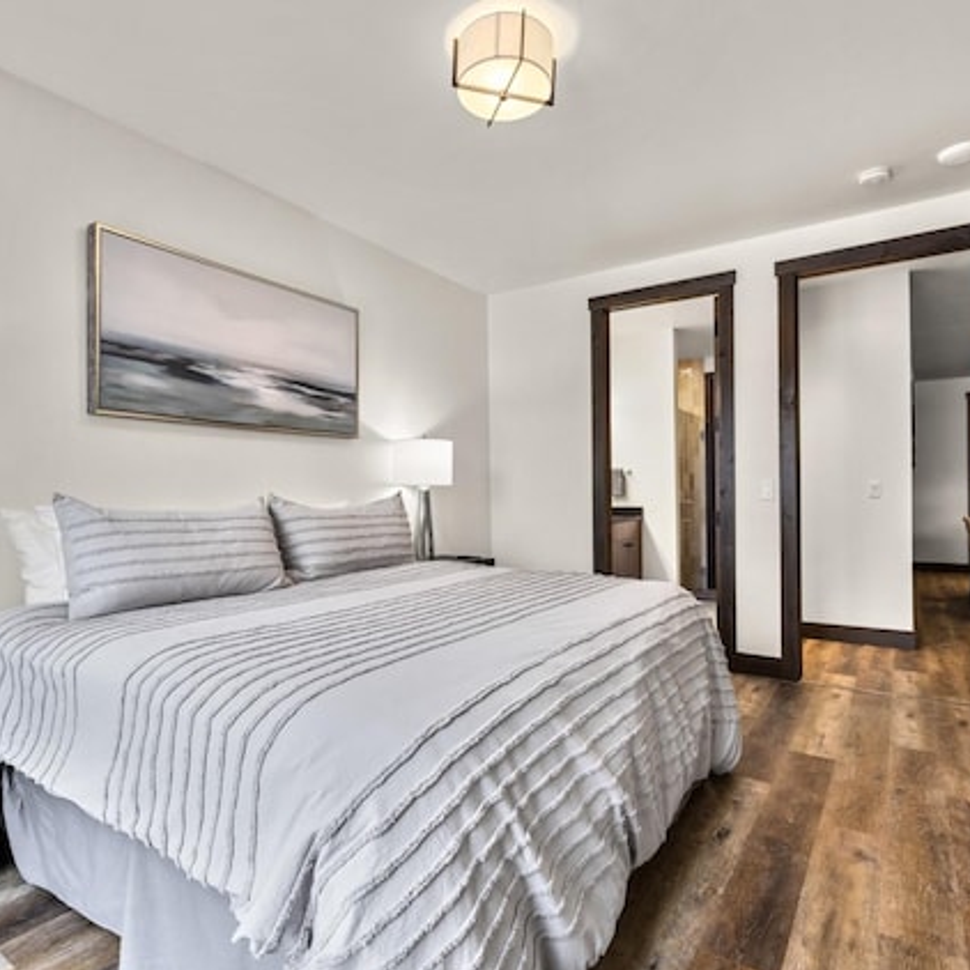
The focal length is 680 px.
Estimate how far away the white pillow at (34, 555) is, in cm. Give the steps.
Edges: (25, 507), (52, 604)
True size: about 32.3 cm
Size in the image = sqrt((52 - 25)^2 + (604 - 507)^2) = 101 px
Distance from the camera = focal length * true size / size in the image = 680 * 32.3 / 101 = 217.5 cm
